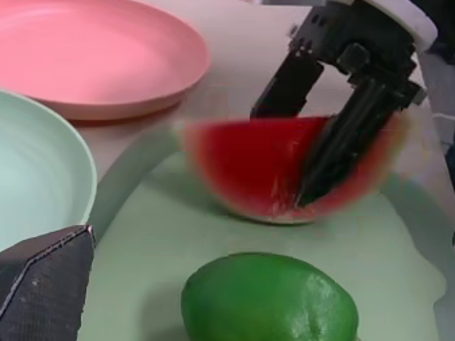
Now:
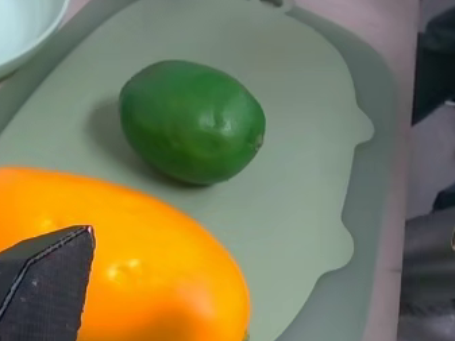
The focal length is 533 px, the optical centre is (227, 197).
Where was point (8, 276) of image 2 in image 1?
on the gripper
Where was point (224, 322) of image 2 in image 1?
out of view
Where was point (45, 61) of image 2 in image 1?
hidden
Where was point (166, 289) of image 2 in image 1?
out of view
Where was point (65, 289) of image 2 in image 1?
on the gripper
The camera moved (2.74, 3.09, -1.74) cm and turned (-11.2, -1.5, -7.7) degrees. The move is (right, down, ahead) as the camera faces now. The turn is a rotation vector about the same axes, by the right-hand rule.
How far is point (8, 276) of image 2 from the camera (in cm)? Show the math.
Same point in image 1: it moves with the camera, so can't triangulate
Depth ≈ 7.1 cm
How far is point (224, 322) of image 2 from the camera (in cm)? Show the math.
Same point in image 1: out of view, so can't triangulate
Depth ≈ 14.9 cm
